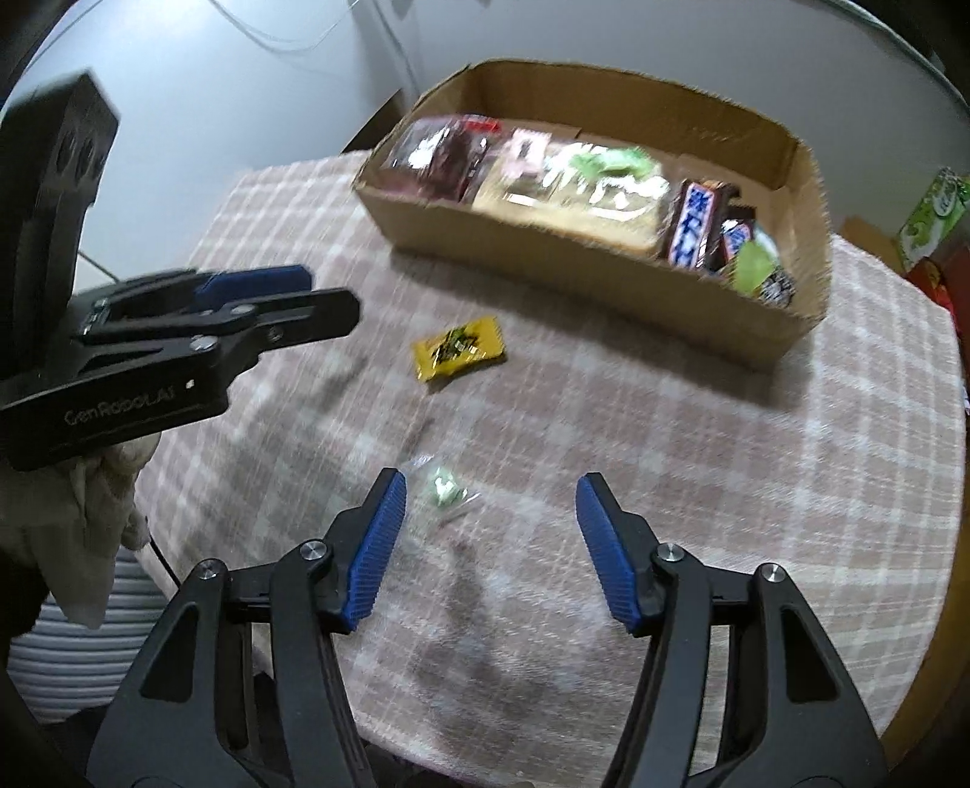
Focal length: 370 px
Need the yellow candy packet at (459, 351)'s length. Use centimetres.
4.9 cm.
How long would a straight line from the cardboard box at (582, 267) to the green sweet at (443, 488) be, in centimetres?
12.2 cm.
